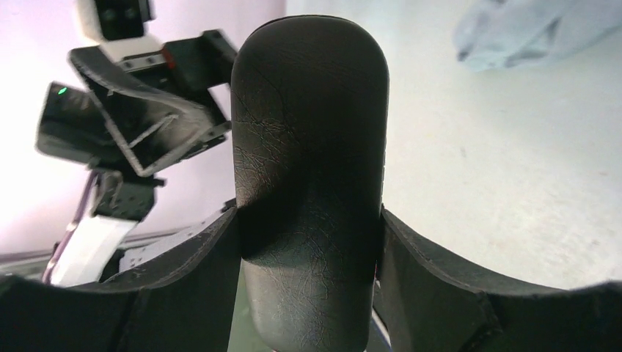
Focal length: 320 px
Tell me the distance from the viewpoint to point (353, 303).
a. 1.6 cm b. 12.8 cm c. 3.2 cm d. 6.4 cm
b. 12.8 cm

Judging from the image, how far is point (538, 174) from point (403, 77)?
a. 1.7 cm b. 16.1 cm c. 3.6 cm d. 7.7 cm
b. 16.1 cm

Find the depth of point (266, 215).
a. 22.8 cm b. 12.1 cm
b. 12.1 cm

